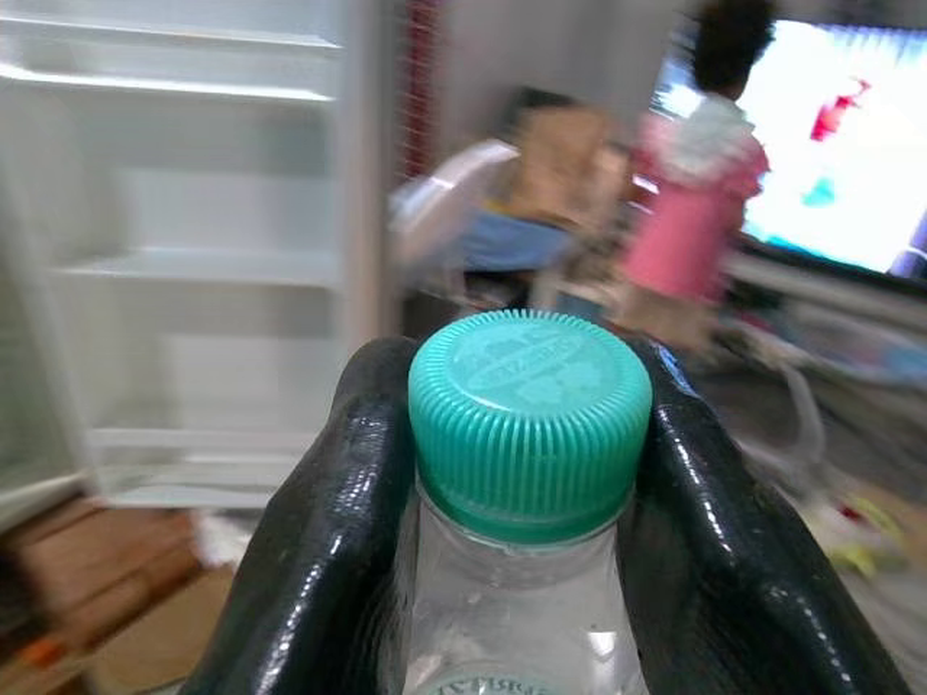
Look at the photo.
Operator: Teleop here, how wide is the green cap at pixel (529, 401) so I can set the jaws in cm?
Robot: 2.8
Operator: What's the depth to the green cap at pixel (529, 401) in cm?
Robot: 6.6
